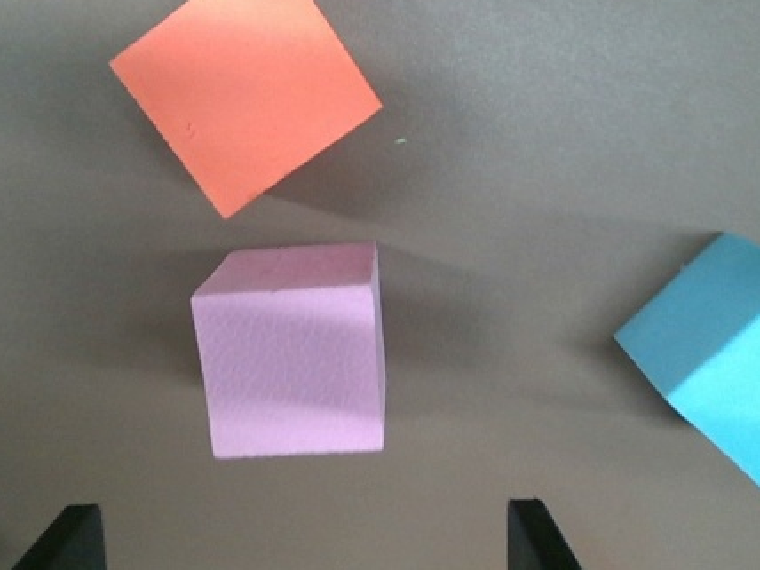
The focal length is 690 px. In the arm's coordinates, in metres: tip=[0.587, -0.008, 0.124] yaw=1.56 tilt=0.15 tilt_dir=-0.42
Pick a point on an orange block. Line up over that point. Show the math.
Orange block: at (247, 80)
Spot straight below the gripper: (329, 390)
Error right in the picture ≈ -0.022 m
Error up in the picture ≈ 0.100 m
Picture right, in the arm's axes = (cos(yaw), sin(yaw)) = (cos(1.56), sin(1.56)) = (0.011, 1.000)
Picture up, in the arm's axes = (-sin(yaw), cos(yaw)) = (-1.000, 0.011)
Move = error right * picture right + error up * picture up = -0.022 * (0.011, 1.000) + 0.100 * (-1.000, 0.011) = (-0.100, -0.021) m
New position = tip + move = (0.587, -0.008) + (-0.100, -0.021) = (0.487, -0.029) m
Distance to move = sqrt((-0.100)^2 + (-0.021)^2) = 0.102 m
Already lined up (within 0.02 m)? 0.102 >= 0.02, so no
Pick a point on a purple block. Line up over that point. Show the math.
Purple block: at (286, 318)
Spot straight below the gripper: (329, 390)
Error right in the picture ≈ -0.012 m
Error up in the picture ≈ 0.025 m
Picture right, in the arm's axes = (cos(yaw), sin(yaw)) = (cos(1.56), sin(1.56)) = (0.011, 1.000)
Picture up, in the arm's axes = (-sin(yaw), cos(yaw)) = (-1.000, 0.011)
Move = error right * picture right + error up * picture up = -0.012 * (0.011, 1.000) + 0.025 * (-1.000, 0.011) = (-0.025, -0.012) m
New position = tip + move = (0.587, -0.008) + (-0.025, -0.012) = (0.562, -0.020) m
Distance to move = sqrt((-0.025)^2 + (-0.012)^2) = 0.028 m
Already lined up (within 0.02 m)? 0.028 >= 0.02, so no
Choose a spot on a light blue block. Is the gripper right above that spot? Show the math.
Light blue block: at (748, 345)
Spot straight below the gripper: (329, 390)
Error right in the picture ≈ 0.136 m
Error up in the picture ≈ 0.015 m
Picture right, in the arm's axes = (cos(yaw), sin(yaw)) = (cos(1.56), sin(1.56)) = (0.011, 1.000)
Picture up, in the arm's axes = (-sin(yaw), cos(yaw)) = (-1.000, 0.011)
Move = error right * picture right + error up * picture up = 0.136 * (0.011, 1.000) + 0.015 * (-1.000, 0.011) = (-0.014, 0.136) m
New position = tip + move = (0.587, -0.008) + (-0.014, 0.136) = (0.573, 0.128) m
Distance to move = sqrt((-0.014)^2 + 0.136^2) = 0.137 m
Lined up (within 0.02 m)? 0.137 >= 0.02, so no
